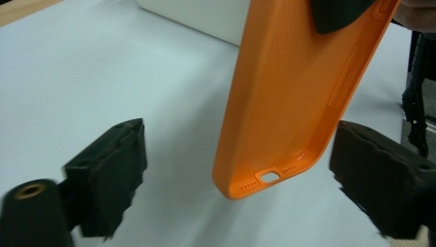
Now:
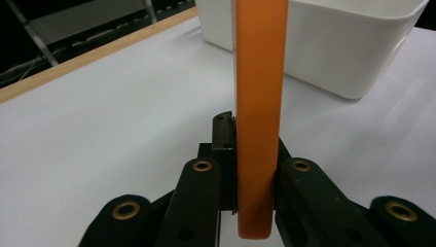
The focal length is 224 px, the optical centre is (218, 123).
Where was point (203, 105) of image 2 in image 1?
[157, 78]
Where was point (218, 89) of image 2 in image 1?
[168, 60]
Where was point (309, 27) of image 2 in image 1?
out of view
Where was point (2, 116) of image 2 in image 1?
out of view
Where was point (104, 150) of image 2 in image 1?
[55, 140]
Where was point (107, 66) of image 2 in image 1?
[16, 37]
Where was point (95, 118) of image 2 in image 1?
[26, 105]
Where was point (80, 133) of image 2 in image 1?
[12, 124]
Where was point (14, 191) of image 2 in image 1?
out of view
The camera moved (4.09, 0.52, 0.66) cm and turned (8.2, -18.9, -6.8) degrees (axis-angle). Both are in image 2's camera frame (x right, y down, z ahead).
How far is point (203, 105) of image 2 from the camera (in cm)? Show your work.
Same point in image 1: (157, 78)
Lens distortion: small
With the camera's turn undone = (157, 78) rotated by (-8.2, 18.9, 6.8) degrees = (236, 109)
Disparity in x = 236 - 203 = 33 px
Pixels from centre = 236 - 218 = 18 px
Depth = (focal length * move right - pixels from centre * move ahead) / disparity = (224 * 4.09 - 18 * 0.66) / 33 = (916.16 - 11.88) / 33 = 904.28 / 33 = 27.4 cm
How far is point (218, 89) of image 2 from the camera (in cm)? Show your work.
Same point in image 1: (168, 60)
Lens distortion: small
With the camera's turn undone = (168, 60) rotated by (-8.2, 18.9, 6.8) degrees = (249, 93)
Disparity in x = 249 - 218 = 31 px
Pixels from centre = 249 - 218 = 31 px
Depth = (focal length * move right - pixels from centre * move ahead) / disparity = (224 * 4.09 - 31 * 0.66) / 31 = (916.16 - 20.46) / 31 = 895.7 / 31 = 28.9 cm
